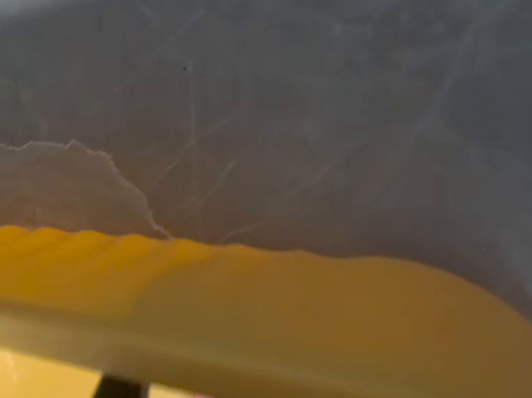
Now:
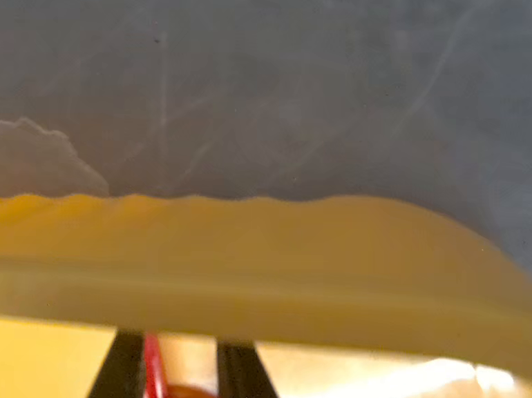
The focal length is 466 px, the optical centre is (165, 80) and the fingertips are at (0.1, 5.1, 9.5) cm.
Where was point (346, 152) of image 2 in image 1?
[361, 166]
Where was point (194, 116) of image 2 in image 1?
[220, 135]
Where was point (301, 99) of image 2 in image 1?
[316, 117]
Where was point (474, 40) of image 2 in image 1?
[479, 56]
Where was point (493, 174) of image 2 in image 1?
[503, 186]
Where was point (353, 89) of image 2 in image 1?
[365, 106]
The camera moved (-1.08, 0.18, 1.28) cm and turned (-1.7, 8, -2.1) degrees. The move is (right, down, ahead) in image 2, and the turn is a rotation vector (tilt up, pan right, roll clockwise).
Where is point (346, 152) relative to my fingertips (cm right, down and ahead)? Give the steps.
In image 1: (361, 166)
Lens distortion: small
With the camera's turn undone = (361, 166) rotated by (1.7, -8, 2.1) degrees = (285, 154)
Disparity in x = 285 - 346 = -61 px
Pixels from centre = 285 - 165 = 120 px
Depth = (focal length * move right - pixels from centre * move ahead) / disparity = (466 * (-1.08) - 120 * 1.28) / (-61) = (-503.28 - 153.6) / (-61) = -656.88 / (-61) = 10.8 cm
Right of the camera ≈ 4.2 cm
Down from the camera ≈ 1.5 cm
Offset = (right, down, depth) - fingertips = (4.2, 1.5, 10.8) - (0.1, 5.1, 9.5) = (4.1, -3.6, 1.3) cm
Would closing now pinch that exact spot? no
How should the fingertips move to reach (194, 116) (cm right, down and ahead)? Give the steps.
In image 1: (220, 135)
Lens distortion: small
With the camera's turn undone = (220, 135) rotated by (1.7, -8, 2.1) degrees = (153, 121)
Disparity in x = 153 - 194 = -41 px
Pixels from centre = 153 - 165 = -12 px
Depth = (focal length * move right - pixels from centre * move ahead) / disparity = (466 * (-1.08) - (-12) * 1.28) / (-41) = (-503.28 - (-15.36)) / (-41) = -487.92 / (-41) = 11.9 cm
Right of the camera = (x - centre x) * depth / focal length = (194 - 165) * 11.9 / 466 = 0.7 cm
Down from the camera = (y - centre y) * depth / focal length = (116 - 80) * 11.9 / 466 = 0.9 cm
Offset = (right, down, depth) - fingertips = (0.7, 0.9, 11.9) - (0.1, 5.1, 9.5) = (0.6, -4.2, 2.4) cm
Would closing now pinch that exact spot? no
